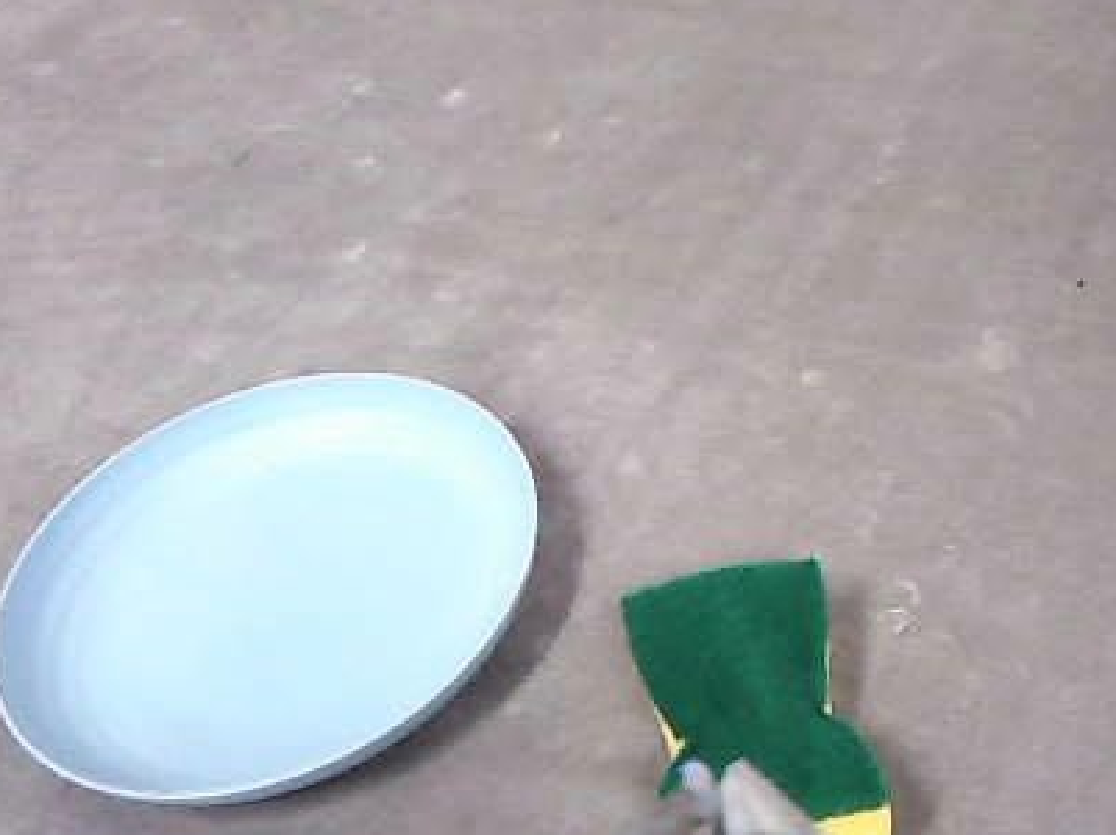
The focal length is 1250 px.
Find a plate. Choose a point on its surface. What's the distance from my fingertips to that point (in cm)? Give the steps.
Where the fingertips would meet: at (719, 806), depth ≈ 13.4 cm
Plate: at (268, 583), depth ≈ 47.9 cm
Ahead = object depth - fingertip depth = 47.9 - 13.4 = 34.5 cm
Right of the fingertips ≈ -17.2 cm
Down from the fingertips ≈ -1.9 cm
Distance = √(ahead² + right² + down²) = √(34.5² + (-17.2)² + (-1.9)²) = 38.6 cm
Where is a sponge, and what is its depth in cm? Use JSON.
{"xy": [752, 683], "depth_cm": 38.5}
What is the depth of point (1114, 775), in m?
0.386
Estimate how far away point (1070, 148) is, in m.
0.597
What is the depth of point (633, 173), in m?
0.634
